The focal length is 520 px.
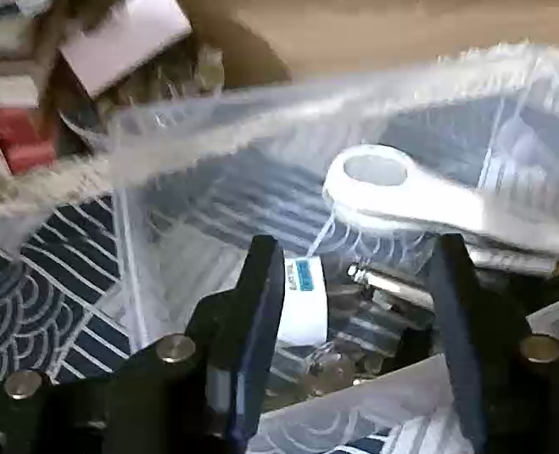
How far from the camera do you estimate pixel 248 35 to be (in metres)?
0.363

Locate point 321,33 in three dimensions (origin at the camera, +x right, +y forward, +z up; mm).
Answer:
(31, 374, 146)

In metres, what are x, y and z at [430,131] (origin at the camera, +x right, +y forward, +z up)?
(0.102, 0.339, 0.064)

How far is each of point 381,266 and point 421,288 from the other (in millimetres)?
24

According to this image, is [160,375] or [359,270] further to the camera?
[359,270]

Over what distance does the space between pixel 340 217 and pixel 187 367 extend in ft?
0.696

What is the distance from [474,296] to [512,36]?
0.395 meters

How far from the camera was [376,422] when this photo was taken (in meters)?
0.193

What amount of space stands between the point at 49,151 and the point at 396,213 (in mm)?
194

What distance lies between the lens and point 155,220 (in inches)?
11.47

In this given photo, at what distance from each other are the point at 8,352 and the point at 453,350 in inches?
8.61

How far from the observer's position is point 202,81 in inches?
11.94

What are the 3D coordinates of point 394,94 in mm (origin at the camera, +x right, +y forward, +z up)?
(77, 337, 89)

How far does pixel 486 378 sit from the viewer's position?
0.273 feet

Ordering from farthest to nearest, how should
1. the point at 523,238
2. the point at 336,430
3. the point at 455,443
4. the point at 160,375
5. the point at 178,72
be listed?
the point at 178,72 → the point at 523,238 → the point at 455,443 → the point at 336,430 → the point at 160,375

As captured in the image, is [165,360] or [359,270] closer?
[165,360]

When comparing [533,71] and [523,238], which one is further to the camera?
[533,71]

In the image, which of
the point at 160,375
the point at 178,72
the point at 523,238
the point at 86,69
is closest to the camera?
the point at 160,375

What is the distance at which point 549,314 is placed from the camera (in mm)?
166

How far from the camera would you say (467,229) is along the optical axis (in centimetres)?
25.6

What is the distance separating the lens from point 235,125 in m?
0.282

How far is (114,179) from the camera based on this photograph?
21.2 centimetres

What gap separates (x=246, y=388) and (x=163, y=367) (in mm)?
14
